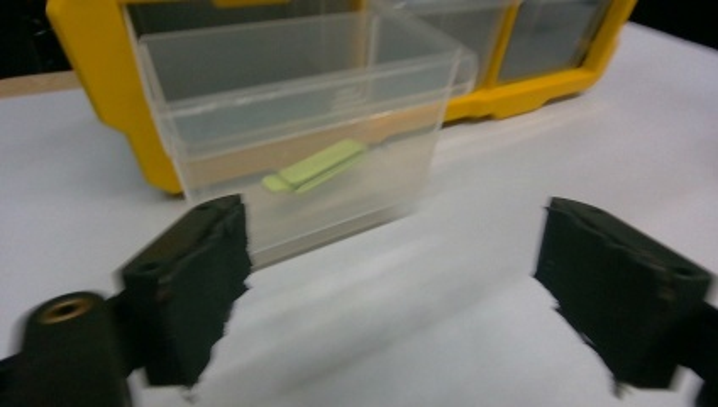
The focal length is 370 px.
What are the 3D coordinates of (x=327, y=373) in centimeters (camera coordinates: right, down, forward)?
(-1.3, 7.1, 15.4)

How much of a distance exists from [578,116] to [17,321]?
40.8 cm

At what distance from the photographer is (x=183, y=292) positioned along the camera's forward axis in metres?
0.067

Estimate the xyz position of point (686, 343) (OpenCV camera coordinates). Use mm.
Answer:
(58, 25, 64)

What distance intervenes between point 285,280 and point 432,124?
10.5 cm

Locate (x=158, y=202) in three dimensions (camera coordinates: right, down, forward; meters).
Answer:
(-0.122, -0.001, 0.222)

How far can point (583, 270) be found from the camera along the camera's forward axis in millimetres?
80

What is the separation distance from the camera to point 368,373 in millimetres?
155

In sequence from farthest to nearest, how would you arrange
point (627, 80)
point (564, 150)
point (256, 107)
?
1. point (627, 80)
2. point (564, 150)
3. point (256, 107)

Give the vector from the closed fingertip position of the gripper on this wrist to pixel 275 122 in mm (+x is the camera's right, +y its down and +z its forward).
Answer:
(-37, -34, 6)

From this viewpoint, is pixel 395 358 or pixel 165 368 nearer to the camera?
pixel 165 368

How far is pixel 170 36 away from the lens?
165mm

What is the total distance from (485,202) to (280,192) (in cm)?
14.1

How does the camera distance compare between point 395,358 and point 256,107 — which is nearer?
point 256,107

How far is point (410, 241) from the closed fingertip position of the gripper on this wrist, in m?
0.099

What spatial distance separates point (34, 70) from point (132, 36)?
4.689 feet

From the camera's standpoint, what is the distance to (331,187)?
16.8 cm

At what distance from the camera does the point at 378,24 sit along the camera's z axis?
19.1 cm

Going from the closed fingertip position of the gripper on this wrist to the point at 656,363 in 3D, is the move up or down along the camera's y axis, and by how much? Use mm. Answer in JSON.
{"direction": "down", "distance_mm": 22}

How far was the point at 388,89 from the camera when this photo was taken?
13.2cm

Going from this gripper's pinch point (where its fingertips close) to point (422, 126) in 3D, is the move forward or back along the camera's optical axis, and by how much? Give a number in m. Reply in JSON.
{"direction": "forward", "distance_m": 0.055}

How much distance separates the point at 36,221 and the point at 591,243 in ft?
0.873

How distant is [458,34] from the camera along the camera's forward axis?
0.826 ft

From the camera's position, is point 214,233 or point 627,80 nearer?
point 214,233

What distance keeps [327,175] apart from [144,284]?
0.103 metres

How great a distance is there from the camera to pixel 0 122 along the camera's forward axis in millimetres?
275

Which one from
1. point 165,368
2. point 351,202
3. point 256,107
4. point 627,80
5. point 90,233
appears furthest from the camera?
point 627,80
